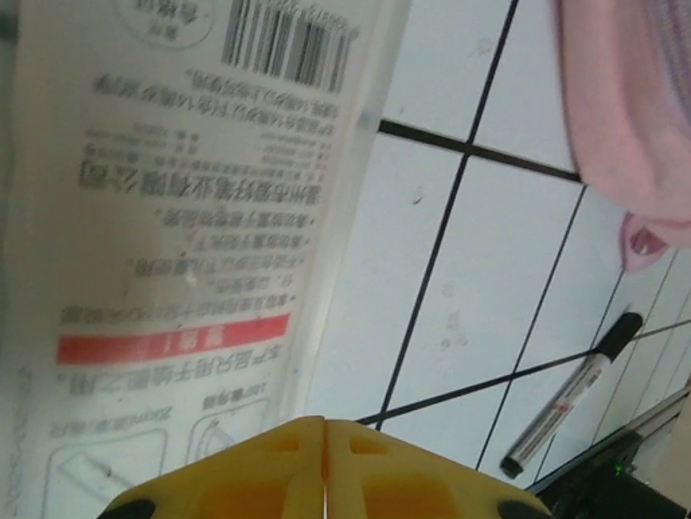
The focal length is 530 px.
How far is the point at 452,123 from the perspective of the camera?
16.2 cm

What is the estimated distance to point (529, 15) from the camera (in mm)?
168

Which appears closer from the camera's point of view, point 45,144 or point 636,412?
point 45,144

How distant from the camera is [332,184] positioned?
5.32 inches

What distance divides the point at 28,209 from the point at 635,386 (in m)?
0.502

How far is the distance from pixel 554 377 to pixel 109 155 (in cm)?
29.1

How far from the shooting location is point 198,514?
6.2 cm

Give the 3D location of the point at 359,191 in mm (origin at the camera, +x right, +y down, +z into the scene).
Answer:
(4, -18, 144)

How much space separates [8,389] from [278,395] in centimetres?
7.3

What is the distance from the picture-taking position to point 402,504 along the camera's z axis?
0.074m

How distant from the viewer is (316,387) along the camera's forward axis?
0.541 feet

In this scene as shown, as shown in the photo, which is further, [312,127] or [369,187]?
[369,187]

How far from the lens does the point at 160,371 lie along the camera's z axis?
0.115m

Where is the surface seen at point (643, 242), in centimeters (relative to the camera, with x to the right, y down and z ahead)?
(16.7, -1.0, 30.7)

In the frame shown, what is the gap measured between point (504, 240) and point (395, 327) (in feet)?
0.204

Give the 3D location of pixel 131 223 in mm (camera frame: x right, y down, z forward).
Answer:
(-39, -6, 94)

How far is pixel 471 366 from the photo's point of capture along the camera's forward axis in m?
0.234

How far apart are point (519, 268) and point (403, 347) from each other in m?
0.072

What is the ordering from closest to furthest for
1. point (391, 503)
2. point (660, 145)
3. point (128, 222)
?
point (391, 503), point (128, 222), point (660, 145)

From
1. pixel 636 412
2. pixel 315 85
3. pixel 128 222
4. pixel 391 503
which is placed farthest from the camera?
pixel 636 412

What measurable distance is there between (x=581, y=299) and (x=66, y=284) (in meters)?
0.271

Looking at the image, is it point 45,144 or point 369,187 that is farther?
point 369,187

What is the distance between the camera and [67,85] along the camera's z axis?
7.9 centimetres
